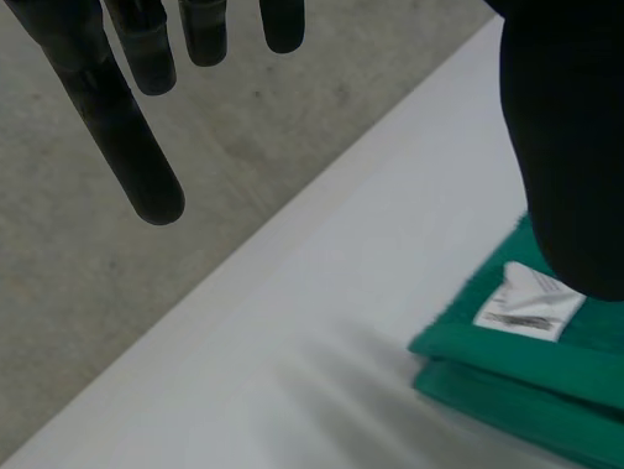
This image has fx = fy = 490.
**Quick one: point (48, 256) nearer the lens than point (414, 339)? (yes/no)**
no

**300 millimetres — is point (43, 100) closer than that to the camera? (yes/no)**
no

**Estimate the real-world distance between point (266, 428) and point (48, 256).**
about 430 millimetres

**What's the camera depth reading for point (266, 428)?**
about 318 millimetres

**What's the length of the vector from point (456, 19) to point (342, 130)?**
about 292 millimetres

**what is distance of point (32, 145) to the camera**
about 585 millimetres

**If I drew a straight line from point (32, 145) to point (414, 339), how long would it be?**
about 529 millimetres

**Please report the distance between the lens and point (342, 130).**
about 759 millimetres

